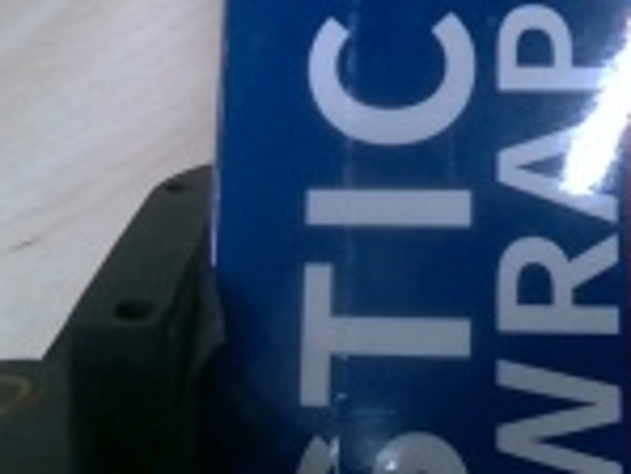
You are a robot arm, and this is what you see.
Quick check: how far is the spot at pixel (438, 52) from the box at (472, 188), in m? Format: JSON
=> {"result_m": 0.013}
please estimate depth for the box at (472, 188)
(Unit: m) Format: JSON
=> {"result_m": 0.082}
Please report the distance between the lens and the spot at pixel (451, 90). (Unit: m) Format: JSON
=> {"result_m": 0.083}
